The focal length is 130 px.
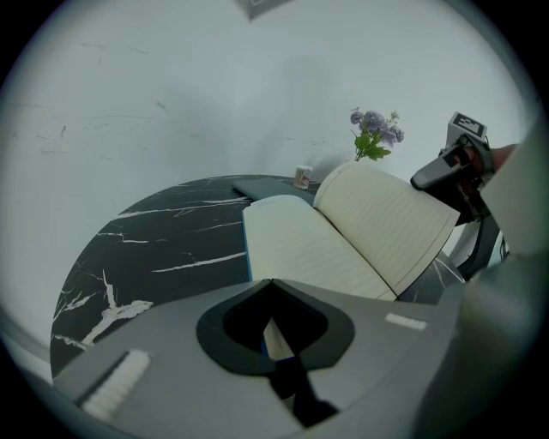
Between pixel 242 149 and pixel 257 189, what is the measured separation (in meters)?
0.42

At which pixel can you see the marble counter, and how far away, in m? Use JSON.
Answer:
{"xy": [162, 258], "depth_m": 0.124}

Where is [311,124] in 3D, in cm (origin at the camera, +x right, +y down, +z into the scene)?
(16.6, -41.1, 48.5)

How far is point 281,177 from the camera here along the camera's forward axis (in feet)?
1.87

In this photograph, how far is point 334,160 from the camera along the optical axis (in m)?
0.53

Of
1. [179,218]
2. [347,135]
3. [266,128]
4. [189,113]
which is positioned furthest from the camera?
[266,128]

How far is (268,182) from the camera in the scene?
39.8 centimetres

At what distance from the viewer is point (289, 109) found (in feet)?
1.56

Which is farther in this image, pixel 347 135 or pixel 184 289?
pixel 347 135

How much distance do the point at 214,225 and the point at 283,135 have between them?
1.754ft

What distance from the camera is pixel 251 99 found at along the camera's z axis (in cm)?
48.3

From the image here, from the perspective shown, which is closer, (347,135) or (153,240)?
(153,240)

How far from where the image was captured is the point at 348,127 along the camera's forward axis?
0.45 m

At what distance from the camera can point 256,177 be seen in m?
0.53

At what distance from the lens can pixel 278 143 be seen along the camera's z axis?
55.7 cm

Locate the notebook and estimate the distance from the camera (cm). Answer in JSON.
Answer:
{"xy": [301, 249], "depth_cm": 14.9}

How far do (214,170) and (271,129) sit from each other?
32.3 cm

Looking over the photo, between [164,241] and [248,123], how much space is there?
0.63 metres

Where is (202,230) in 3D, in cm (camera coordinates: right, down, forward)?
(-11.0, 1.9, 18.3)
